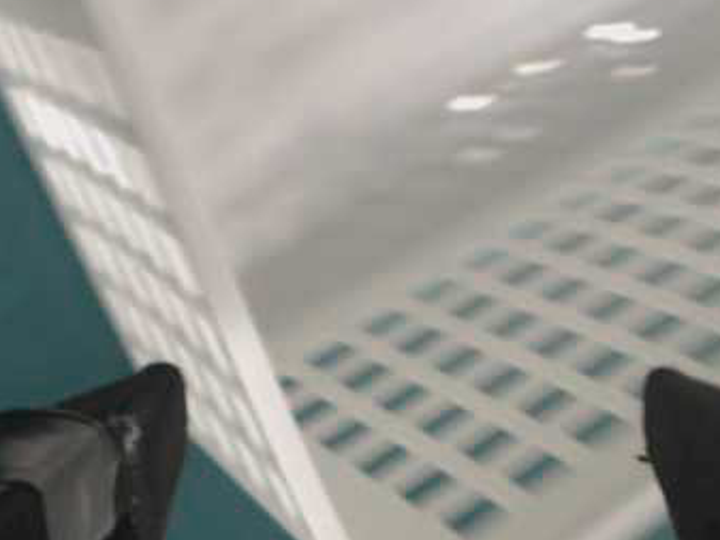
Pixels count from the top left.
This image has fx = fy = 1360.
[request] Please tell me the depth of point (567, 348) as seen from the camera.
[reply] approximately 29.5 centimeters
[request] Please tell me the depth of point (280, 1) as seen from the camera.
[reply] approximately 31.2 centimeters
[request] Please tell me the depth of point (411, 468) as seen from the camera.
[reply] approximately 27.2 centimeters
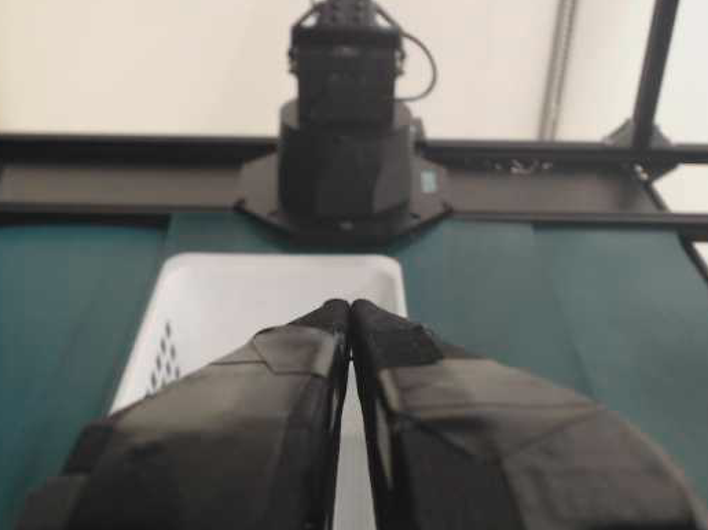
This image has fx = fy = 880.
[request] Please tell me the depth of point (514, 120) as seen from the camera.
[reply] approximately 140.7 centimeters
[request] Please tell me the depth of point (307, 301) as seen from the camera.
[reply] approximately 53.5 centimeters
[request] Please tell me the depth of point (685, 132) as seen from the camera.
[reply] approximately 144.1 centimeters
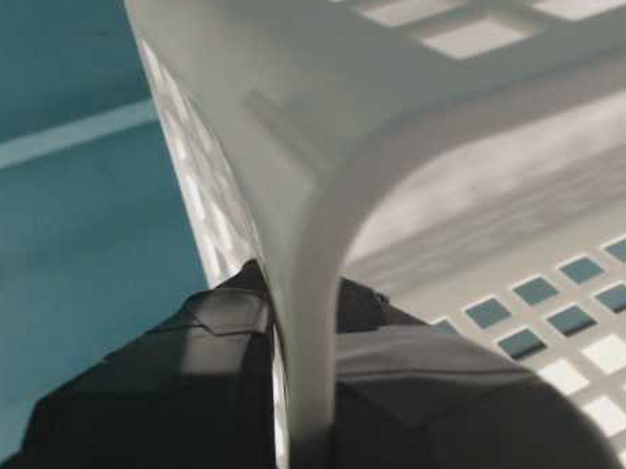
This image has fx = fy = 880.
[request] Please tell me the depth of point (144, 131) as seen from the camera.
[reply] approximately 52.0 centimeters
[request] Please tell me the depth of point (106, 327) as seen from the camera.
[reply] approximately 55.3 centimeters
[request] Please tell me the depth of point (65, 340) as seen from the camera.
[reply] approximately 54.4 centimeters
